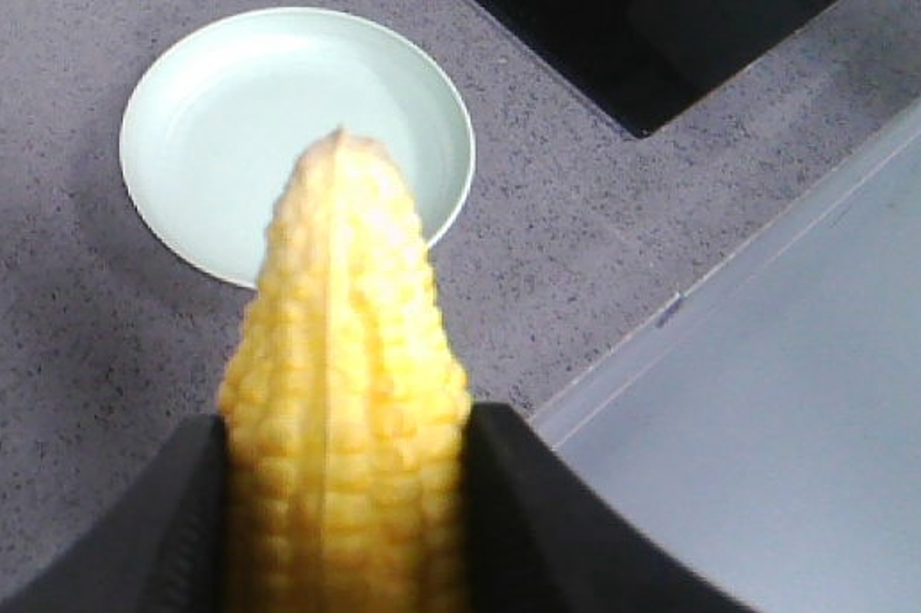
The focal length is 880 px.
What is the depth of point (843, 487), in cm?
133.1
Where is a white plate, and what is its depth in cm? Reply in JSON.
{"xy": [220, 116], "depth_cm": 51.8}
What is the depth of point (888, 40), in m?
0.596
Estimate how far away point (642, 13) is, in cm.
59.0
